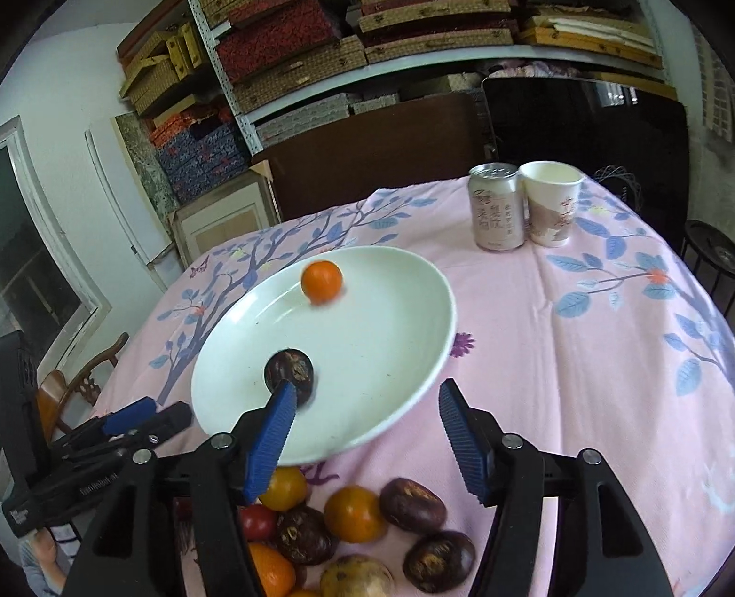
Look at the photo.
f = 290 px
**Which has the larger depth value, point [584, 131] or point [501, 275]?**
point [584, 131]

**Point [295, 255] is how far from the camera? Give it in centimetres. Just the number.**
44.6

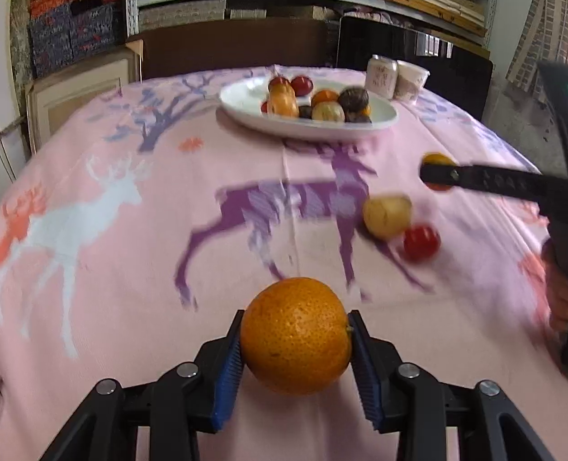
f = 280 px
**Which has the larger depth value, point [493, 387] or point [442, 236]?**
point [442, 236]

**Point [436, 288] is how far from the camera? Give it in centimetres. Just the number.**
17.6

